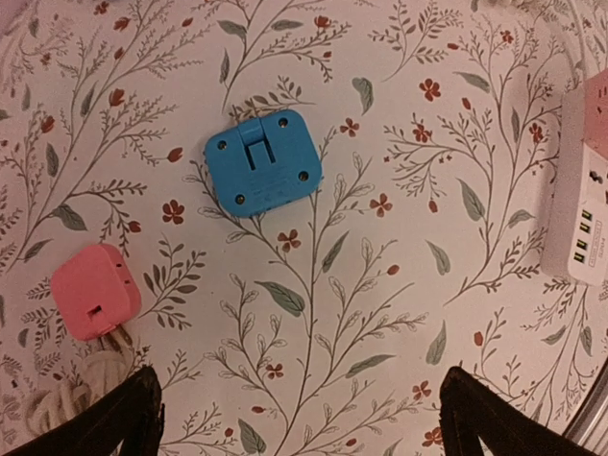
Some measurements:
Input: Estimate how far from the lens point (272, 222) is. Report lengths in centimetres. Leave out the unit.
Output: 20.5
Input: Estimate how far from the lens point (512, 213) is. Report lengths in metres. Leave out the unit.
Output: 0.205
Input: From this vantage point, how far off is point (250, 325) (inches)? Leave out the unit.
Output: 8.0
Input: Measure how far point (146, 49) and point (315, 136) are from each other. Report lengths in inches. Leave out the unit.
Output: 6.0
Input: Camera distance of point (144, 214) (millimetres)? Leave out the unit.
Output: 206
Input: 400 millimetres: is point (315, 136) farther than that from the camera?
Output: no
